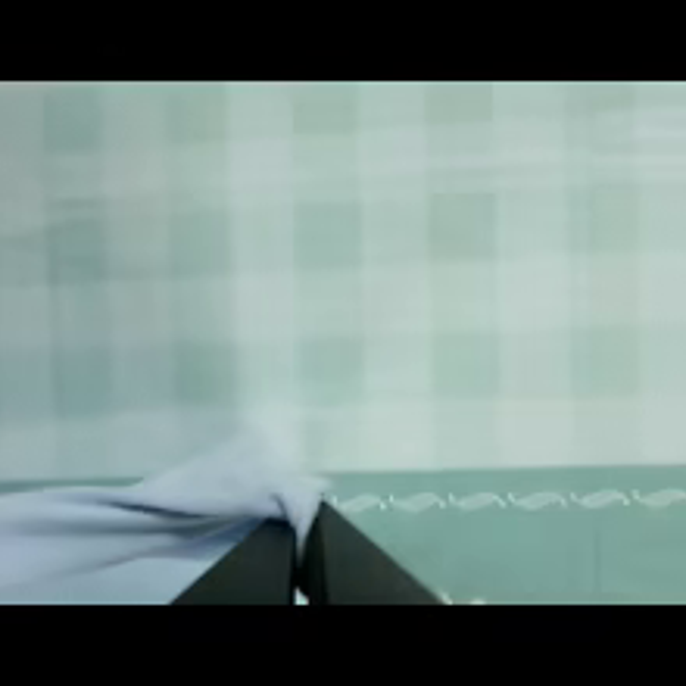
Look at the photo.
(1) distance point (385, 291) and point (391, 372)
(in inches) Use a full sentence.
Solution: Between point (385, 291) and point (391, 372), the distance is 2.0 inches.
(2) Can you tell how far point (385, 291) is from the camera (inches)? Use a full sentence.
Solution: From where the picture was taken, point (385, 291) is about 17.7 inches away.
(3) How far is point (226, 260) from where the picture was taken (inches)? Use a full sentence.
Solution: Point (226, 260) is at a depth of 17.7 inches.
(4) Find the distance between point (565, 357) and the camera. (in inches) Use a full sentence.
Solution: The camera is separated from point (565, 357) by 17.5 inches.
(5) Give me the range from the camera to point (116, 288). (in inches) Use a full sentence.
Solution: In this image, the depth of point (116, 288) is roughly 17.8 inches.
